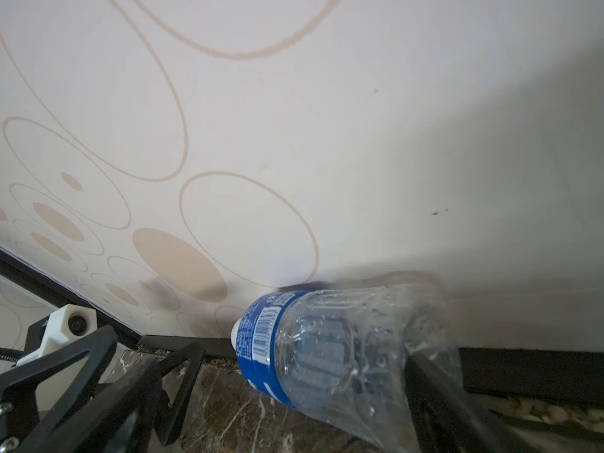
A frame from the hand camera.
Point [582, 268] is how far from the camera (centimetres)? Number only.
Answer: 10.8
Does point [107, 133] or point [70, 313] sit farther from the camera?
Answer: point [70, 313]
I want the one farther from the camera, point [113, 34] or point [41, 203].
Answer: point [41, 203]
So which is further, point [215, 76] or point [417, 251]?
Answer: point [417, 251]
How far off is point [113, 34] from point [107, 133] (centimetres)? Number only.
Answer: 6.2
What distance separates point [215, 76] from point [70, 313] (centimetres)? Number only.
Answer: 25.3
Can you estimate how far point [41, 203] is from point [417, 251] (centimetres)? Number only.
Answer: 34.9
